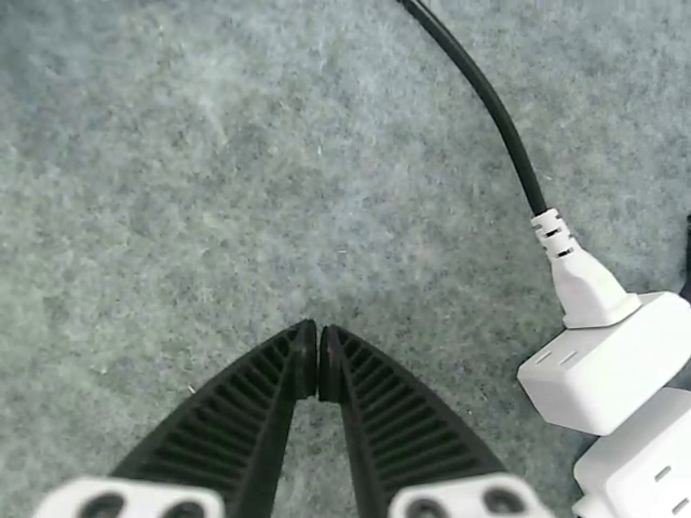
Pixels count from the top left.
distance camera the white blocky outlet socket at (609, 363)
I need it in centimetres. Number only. 14.1
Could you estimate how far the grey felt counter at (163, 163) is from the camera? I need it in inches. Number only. 5.6
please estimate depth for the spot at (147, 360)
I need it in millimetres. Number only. 138
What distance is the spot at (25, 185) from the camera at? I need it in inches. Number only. 5.3
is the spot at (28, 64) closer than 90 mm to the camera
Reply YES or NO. NO
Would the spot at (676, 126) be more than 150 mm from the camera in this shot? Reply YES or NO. YES
